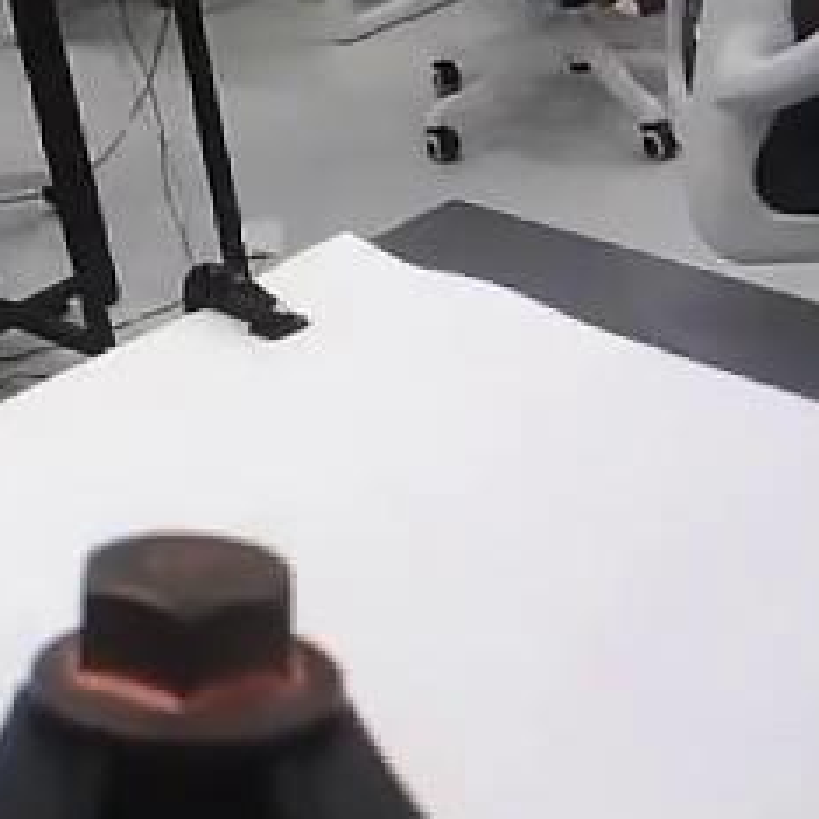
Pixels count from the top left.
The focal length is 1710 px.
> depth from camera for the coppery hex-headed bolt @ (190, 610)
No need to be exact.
4 in
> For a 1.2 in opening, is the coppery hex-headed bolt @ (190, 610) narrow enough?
yes
